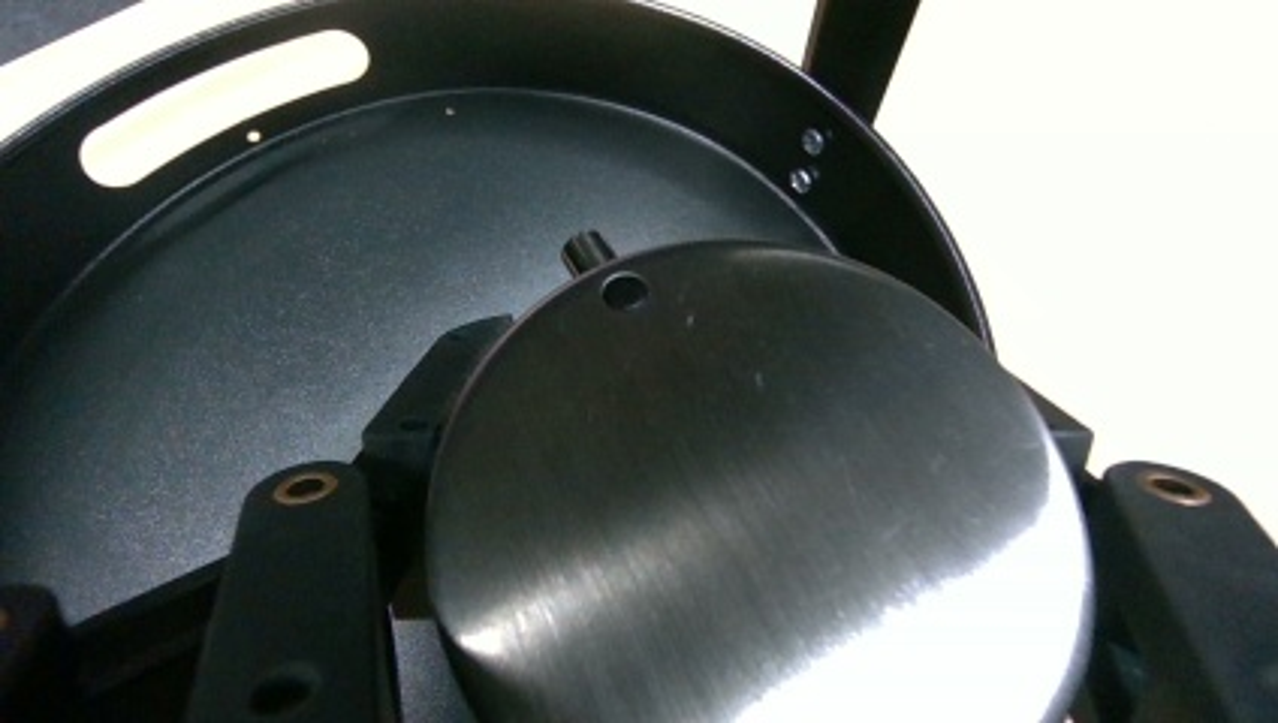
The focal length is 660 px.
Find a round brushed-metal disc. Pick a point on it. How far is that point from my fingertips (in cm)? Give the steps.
Where the fingertips would meet: at (695, 405), depth: about 11.4 cm
Round brushed-metal disc: at (755, 510), depth: about 6.7 cm
Forward = object depth - fingertip depth = 6.7 - 11.4 = -4.7 cm
Right of the fingertips: about 0.2 cm
Down from the fingertips: about 0.8 cm
Total distance = sqrt(forward^2 + right^2 + down^2) = sqrt((-4.7)^2 + 0.2^2 + 0.8^2) = 4.8 cm
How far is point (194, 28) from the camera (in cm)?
25.6
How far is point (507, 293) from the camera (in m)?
0.190
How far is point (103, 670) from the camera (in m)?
0.065
